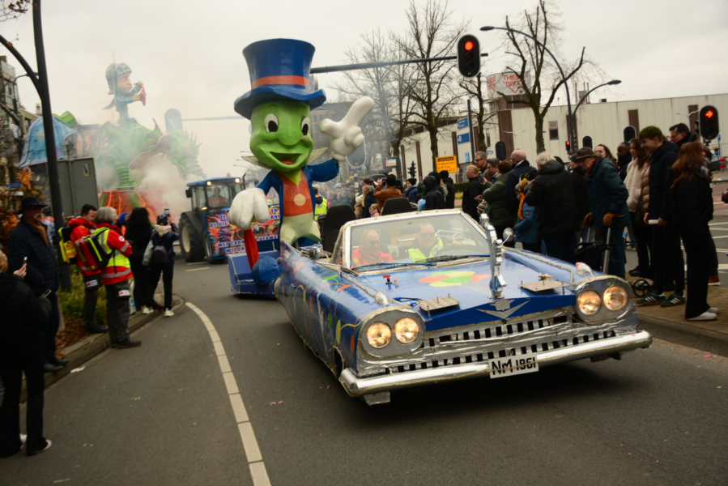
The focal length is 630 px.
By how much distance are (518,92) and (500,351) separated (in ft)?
234

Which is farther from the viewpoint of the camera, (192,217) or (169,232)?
(192,217)

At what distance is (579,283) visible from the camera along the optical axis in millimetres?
4336

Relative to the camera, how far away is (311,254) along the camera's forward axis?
6160 millimetres

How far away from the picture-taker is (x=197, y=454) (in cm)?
414

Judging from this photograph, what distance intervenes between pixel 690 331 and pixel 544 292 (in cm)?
217

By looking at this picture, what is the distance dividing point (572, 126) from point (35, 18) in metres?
25.6

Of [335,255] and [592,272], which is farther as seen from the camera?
[335,255]

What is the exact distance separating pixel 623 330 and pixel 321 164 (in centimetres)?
784

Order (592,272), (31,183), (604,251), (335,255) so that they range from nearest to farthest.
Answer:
(592,272) < (335,255) < (604,251) < (31,183)

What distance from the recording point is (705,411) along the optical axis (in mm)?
3959

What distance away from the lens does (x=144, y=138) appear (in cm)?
2838

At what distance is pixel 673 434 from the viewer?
3629 millimetres

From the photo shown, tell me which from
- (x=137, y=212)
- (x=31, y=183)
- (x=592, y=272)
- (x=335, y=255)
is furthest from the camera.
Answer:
(x=31, y=183)

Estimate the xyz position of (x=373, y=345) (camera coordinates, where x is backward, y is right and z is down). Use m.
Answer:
(-3.95, 0.06, 0.64)

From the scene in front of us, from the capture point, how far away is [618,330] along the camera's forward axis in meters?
4.34

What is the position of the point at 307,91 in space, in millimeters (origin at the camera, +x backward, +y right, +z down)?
(-10711, -956, -2562)

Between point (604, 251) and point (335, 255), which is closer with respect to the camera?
point (335, 255)

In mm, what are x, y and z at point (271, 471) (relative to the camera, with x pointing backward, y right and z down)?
(-3695, -537, 1327)

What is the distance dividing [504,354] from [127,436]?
2.79 meters

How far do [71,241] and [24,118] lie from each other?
51.9 m

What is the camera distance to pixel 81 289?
11.2 m

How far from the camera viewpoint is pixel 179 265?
20.4 meters
